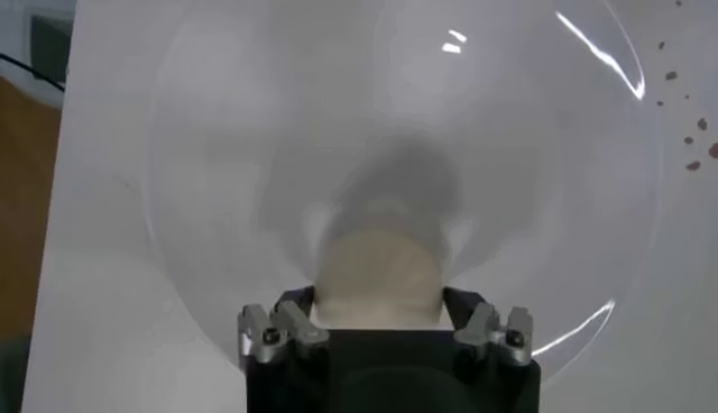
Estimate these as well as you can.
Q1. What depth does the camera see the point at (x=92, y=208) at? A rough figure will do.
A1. 25 cm.

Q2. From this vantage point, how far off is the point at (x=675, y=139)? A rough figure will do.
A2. 25 cm.

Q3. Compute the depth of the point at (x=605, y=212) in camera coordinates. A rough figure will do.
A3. 25 cm.

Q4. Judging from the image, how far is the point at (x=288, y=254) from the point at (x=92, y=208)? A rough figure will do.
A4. 13 cm.

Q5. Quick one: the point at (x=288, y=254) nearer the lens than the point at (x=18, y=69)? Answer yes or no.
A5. Yes.

